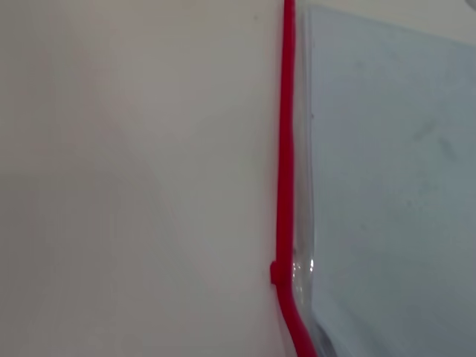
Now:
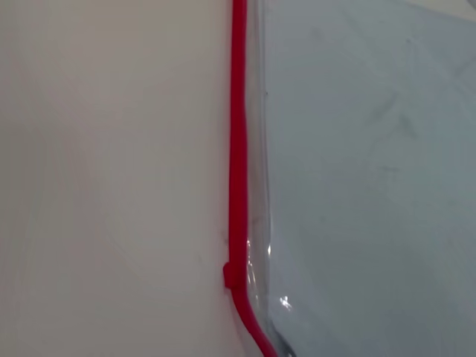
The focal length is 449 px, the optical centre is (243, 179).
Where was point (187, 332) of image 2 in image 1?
[252, 346]
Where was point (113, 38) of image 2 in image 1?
[181, 83]
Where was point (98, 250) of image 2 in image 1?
[173, 268]
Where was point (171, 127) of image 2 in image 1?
[233, 159]
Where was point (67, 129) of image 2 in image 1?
[144, 162]
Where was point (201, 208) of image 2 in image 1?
[262, 232]
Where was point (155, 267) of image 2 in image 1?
[222, 285]
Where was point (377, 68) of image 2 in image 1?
[420, 104]
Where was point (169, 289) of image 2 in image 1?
[236, 306]
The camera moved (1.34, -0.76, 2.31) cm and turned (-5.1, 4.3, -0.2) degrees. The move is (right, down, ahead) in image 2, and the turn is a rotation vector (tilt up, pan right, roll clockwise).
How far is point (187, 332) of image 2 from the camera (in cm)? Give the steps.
Same point in image 1: (252, 346)
Lens distortion: small
With the camera's turn undone = (252, 346) rotated by (5.1, -4.3, 0.2) degrees = (218, 302)
Disparity in x = 218 - 187 = 31 px
Pixels from centre = 218 - 243 = -25 px
Depth = (focal length * move right - pixels from centre * move ahead) / disparity = (449 * 1.34 - (-25) * 2.31) / 31 = (601.66 - (-57.75)) / 31 = 659.41 / 31 = 21.3 cm
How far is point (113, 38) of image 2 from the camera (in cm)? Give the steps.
Same point in image 1: (181, 83)
Lens distortion: small
With the camera's turn undone = (181, 83) rotated by (5.1, -4.3, 0.2) degrees = (145, 38)
Disparity in x = 145 - 113 = 32 px
Pixels from centre = 145 - 243 = -98 px
Depth = (focal length * move right - pixels from centre * move ahead) / disparity = (449 * 1.34 - (-98) * 2.31) / 32 = (601.66 - (-226.38)) / 32 = 828.04 / 32 = 25.9 cm
